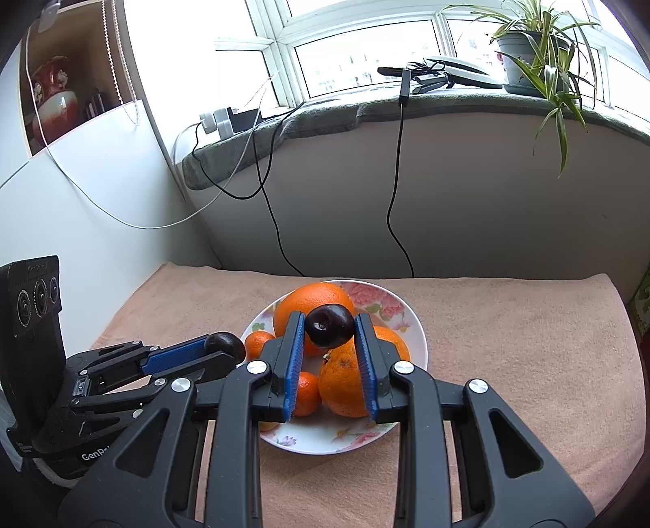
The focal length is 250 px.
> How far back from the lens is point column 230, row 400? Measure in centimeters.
about 6.1 cm
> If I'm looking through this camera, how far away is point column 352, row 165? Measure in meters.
about 0.360 m
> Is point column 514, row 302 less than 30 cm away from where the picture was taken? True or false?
true
